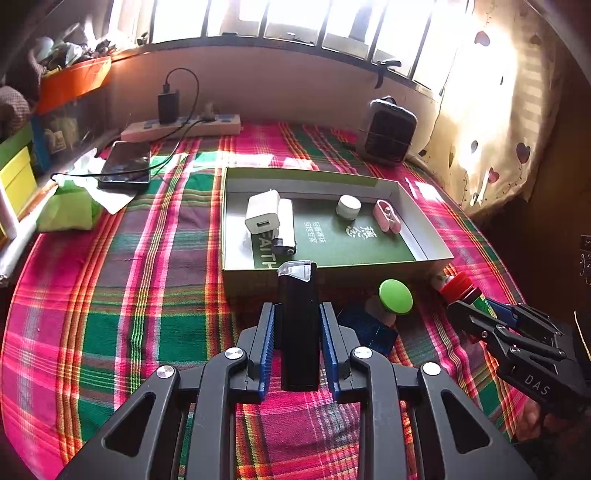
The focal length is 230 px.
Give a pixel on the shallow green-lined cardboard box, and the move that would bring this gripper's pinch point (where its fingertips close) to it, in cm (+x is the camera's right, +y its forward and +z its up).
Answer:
(332, 269), offset (2.9, 4.0, 2.1)

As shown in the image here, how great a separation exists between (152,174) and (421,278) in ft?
1.243

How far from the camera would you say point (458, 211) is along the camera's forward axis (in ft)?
1.284

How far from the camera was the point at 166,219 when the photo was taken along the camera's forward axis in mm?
218

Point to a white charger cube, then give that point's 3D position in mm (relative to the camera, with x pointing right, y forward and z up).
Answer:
(262, 216), at (-30, 209, 32)

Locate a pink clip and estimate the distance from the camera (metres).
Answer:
(386, 216), 0.264 metres

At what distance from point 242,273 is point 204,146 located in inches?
12.02

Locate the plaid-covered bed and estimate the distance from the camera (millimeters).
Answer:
(147, 295), 158 millimeters

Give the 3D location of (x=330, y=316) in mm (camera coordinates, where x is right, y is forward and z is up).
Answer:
(17, 105, -31)

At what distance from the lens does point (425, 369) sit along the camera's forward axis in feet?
0.210

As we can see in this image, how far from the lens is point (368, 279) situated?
19.5 centimetres

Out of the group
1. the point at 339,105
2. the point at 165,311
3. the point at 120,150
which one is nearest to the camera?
the point at 165,311

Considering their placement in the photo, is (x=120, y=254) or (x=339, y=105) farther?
(x=339, y=105)

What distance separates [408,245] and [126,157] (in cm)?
42.4

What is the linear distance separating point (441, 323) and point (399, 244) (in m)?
0.109

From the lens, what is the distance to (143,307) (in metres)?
0.150

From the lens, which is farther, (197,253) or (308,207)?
(308,207)

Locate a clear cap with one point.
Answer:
[298, 269]

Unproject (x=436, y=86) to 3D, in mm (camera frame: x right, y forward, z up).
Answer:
(451, 479, 528)

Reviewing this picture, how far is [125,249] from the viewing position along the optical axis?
18.0 cm

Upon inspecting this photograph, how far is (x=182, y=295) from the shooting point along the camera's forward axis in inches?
6.52

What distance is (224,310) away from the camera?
0.165m

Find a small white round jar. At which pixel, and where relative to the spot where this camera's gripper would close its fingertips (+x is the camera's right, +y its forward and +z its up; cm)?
(348, 206), offset (6.3, 12.7, 8.6)
